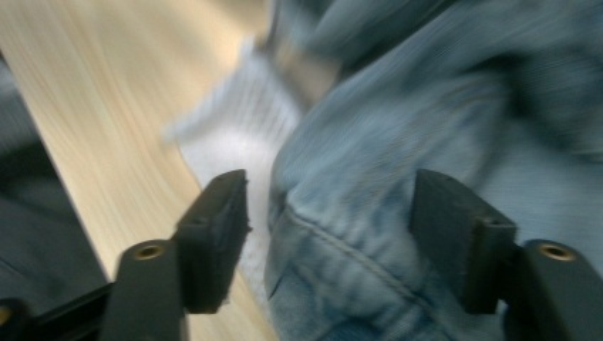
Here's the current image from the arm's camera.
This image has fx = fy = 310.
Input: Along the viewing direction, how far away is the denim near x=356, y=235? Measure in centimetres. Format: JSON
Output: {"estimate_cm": 8.5}
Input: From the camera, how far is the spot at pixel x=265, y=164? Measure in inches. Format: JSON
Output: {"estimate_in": 7.1}
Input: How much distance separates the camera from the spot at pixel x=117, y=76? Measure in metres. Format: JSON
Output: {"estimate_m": 0.214}
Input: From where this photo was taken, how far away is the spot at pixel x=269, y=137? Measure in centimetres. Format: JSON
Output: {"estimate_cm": 18.8}
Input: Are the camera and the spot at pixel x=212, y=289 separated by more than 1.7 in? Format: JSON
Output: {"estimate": true}
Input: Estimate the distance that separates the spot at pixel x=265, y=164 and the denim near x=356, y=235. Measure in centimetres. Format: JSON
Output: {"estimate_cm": 10.4}
